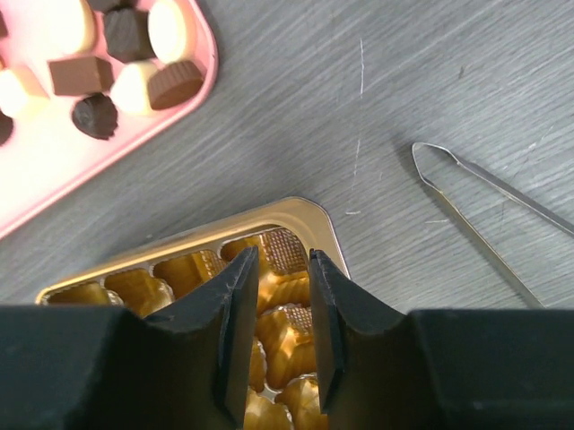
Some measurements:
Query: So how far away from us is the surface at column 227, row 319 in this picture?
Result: 7.8 cm
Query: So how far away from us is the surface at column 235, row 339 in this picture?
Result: 8.5 cm
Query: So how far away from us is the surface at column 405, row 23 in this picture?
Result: 18.0 cm
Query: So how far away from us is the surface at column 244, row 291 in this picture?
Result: 10.0 cm
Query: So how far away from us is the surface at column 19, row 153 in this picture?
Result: 25.8 cm
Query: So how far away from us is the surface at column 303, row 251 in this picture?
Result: 16.0 cm
